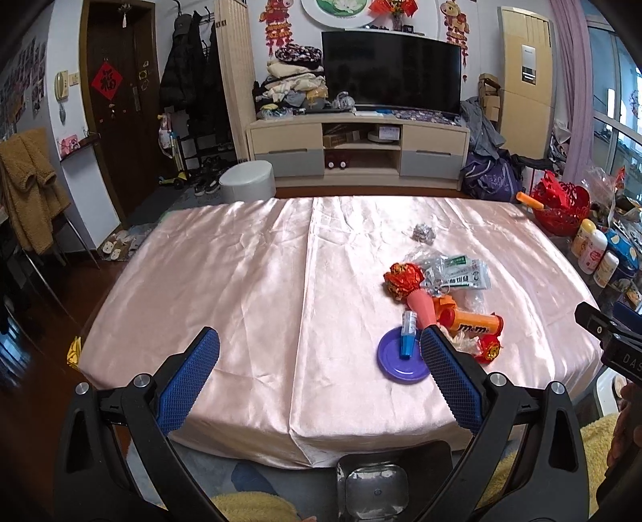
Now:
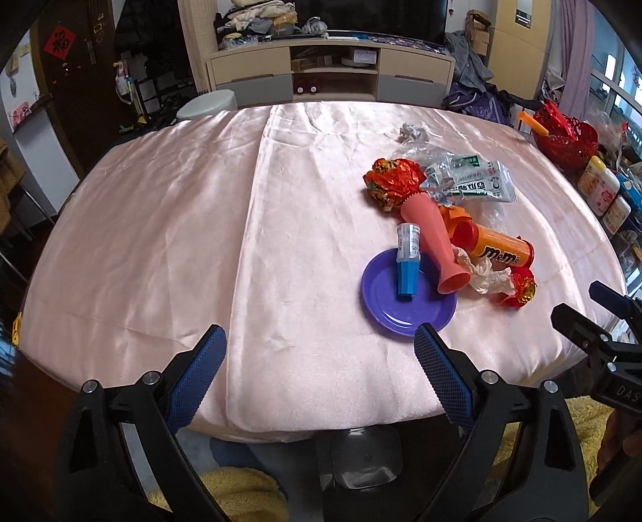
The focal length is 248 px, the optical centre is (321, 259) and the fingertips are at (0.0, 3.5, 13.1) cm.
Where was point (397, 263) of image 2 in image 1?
[401, 336]
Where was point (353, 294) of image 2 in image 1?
[372, 355]
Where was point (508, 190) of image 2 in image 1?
[485, 280]
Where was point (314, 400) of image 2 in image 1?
[346, 416]
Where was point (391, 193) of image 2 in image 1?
[400, 289]
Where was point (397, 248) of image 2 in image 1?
[401, 327]
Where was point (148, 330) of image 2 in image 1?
[232, 370]
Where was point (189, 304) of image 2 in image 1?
[263, 356]
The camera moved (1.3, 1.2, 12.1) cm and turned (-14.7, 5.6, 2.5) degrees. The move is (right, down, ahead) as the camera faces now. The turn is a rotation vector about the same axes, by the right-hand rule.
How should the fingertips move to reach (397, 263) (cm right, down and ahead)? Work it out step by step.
Same point in image 1: (401, 336)
Lens distortion: too large to triangulate
Estimated depth ≈ 18.7 cm
Right of the camera ≈ 5.9 cm
Down from the camera ≈ 0.4 cm
From the fingertips = (right, down, depth) - fingertips = (5.9, 0.4, 18.7) - (0.0, 3.5, 13.1) = (5.9, -3.1, 5.6) cm
Between the fingers? no
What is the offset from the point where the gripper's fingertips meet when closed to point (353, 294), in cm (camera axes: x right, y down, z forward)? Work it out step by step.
Same point in image 1: (372, 355)
Lens distortion: small
With the camera's turn undone = (372, 355) rotated by (14.7, -5.6, -2.5) degrees = (347, 285)
Shift in y = 285 - 294 = -9 px, too small to triangulate
Estimated depth ≈ 18.9 cm
Right of the camera = (x - centre x) · depth / focal length = (353 - 321) · 18.9 / 248 = 2.4 cm
Down from the camera = (y - centre y) · depth / focal length = (294 - 259) · 18.9 / 248 = 2.7 cm
From the fingertips = (right, down, depth) - fingertips = (2.4, 2.7, 18.9) - (0.0, 3.5, 13.1) = (2.4, -0.8, 5.8) cm
Between the fingers? no
